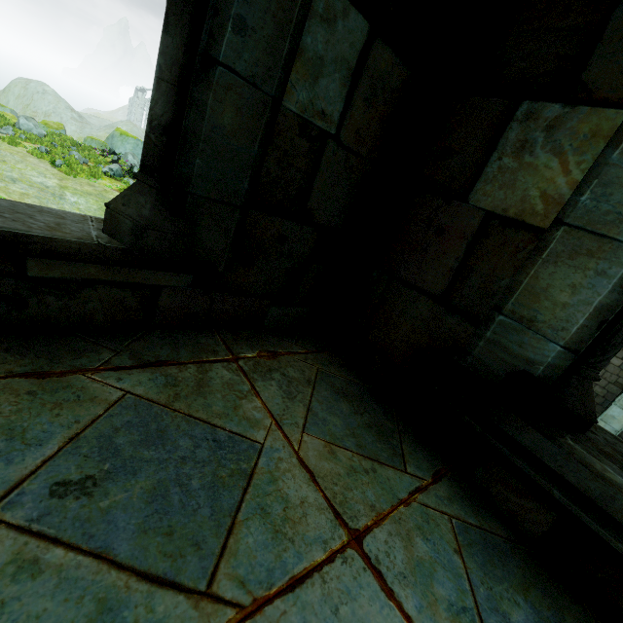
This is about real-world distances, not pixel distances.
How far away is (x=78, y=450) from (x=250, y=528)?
51 centimetres

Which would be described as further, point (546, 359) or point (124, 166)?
point (124, 166)

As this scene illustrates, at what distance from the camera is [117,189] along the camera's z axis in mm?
18906

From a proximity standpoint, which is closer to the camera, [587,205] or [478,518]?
[587,205]

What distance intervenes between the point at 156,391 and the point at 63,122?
7856 cm

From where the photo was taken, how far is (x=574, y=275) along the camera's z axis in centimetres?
111

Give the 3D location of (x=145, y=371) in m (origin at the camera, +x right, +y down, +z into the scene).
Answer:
(-0.63, 0.23, 1.19)

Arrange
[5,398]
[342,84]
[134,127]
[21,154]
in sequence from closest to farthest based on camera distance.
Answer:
[5,398] → [342,84] → [21,154] → [134,127]

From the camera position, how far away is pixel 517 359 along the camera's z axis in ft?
4.04

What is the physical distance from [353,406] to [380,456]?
0.28m

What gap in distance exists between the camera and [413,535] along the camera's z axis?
3.32 ft

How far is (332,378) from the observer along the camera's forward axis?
1653mm

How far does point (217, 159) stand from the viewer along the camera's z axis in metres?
1.19

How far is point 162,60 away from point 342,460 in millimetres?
1543

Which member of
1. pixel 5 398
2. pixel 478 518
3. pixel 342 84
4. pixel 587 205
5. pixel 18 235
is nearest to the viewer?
pixel 5 398

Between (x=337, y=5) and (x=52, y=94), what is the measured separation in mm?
82887

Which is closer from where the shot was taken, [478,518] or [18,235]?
[18,235]

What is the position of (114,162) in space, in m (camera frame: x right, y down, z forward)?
(-14.32, -10.85, 22.62)

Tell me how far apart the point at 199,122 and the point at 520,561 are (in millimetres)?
1901

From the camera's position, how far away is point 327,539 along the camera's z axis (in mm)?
894

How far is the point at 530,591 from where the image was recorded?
100cm

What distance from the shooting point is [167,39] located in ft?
3.36

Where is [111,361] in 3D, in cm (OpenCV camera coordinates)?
(-75, 19, 117)
